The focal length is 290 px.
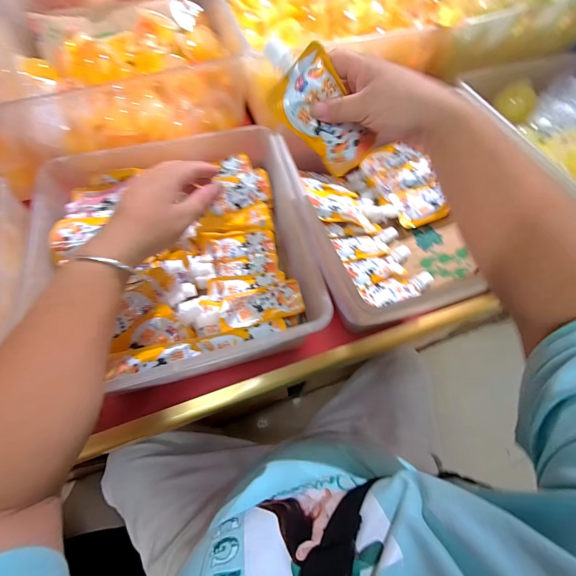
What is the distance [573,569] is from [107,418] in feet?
1.297

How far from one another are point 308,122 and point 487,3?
1.301 feet

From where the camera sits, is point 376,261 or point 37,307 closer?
point 37,307

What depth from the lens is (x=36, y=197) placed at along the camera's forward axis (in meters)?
0.321

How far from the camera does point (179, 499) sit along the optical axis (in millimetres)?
472

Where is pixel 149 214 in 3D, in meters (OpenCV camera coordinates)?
(-0.114, -0.061, 0.232)

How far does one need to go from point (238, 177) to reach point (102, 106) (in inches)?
7.43

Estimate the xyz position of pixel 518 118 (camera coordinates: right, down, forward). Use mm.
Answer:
(393, -291, 485)

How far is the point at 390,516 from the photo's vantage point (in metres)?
0.218

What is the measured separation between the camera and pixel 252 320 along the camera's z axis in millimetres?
328

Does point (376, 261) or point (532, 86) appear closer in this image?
point (376, 261)

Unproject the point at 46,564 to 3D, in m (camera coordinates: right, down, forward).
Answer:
(-0.142, 0.161, 0.175)

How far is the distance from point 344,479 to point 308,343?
0.153 meters

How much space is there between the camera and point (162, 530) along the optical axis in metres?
0.449

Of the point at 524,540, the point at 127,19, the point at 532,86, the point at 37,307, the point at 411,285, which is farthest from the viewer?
the point at 532,86

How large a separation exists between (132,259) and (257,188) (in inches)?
8.76

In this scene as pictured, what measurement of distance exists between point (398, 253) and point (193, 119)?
0.346 m

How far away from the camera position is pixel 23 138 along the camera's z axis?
334 millimetres

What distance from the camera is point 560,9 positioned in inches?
16.08

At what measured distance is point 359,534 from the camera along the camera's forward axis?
213 millimetres

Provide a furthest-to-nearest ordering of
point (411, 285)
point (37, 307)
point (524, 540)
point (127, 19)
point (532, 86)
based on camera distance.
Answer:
point (532, 86) > point (127, 19) > point (411, 285) > point (37, 307) > point (524, 540)

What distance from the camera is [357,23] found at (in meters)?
0.381

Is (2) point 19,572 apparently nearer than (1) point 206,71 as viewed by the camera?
Yes
